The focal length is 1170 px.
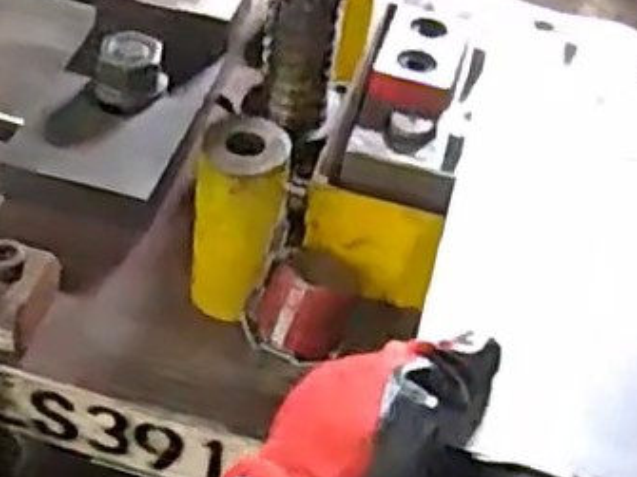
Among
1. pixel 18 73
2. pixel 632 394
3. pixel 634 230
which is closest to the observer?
pixel 632 394

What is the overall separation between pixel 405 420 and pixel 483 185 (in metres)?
0.176

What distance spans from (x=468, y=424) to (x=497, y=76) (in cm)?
21.5

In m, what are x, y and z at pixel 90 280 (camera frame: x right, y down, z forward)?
(-0.112, 0.020, 0.571)

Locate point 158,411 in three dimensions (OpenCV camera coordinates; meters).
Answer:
(-0.073, 0.079, 0.535)

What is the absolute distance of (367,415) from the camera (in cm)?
37.5

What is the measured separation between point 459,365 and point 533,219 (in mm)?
115

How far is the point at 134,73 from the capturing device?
61.8cm

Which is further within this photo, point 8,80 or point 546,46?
point 8,80

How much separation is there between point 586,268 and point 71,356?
24.1 cm

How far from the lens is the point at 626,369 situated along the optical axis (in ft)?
1.479

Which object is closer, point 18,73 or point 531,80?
point 531,80

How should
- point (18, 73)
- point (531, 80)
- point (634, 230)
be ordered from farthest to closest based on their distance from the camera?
1. point (18, 73)
2. point (531, 80)
3. point (634, 230)

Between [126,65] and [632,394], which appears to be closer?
[632,394]

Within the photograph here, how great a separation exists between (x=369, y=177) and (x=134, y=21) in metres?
0.219

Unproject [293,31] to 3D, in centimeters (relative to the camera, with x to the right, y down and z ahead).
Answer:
(-1.2, -10.2, 56.8)

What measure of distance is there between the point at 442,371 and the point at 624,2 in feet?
3.614

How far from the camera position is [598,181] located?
53.6 centimetres

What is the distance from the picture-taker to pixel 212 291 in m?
0.543

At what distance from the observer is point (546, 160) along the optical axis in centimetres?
54.1

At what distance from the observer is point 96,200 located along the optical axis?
58.9cm

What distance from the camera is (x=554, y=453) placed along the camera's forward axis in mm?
421

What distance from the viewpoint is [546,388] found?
441mm
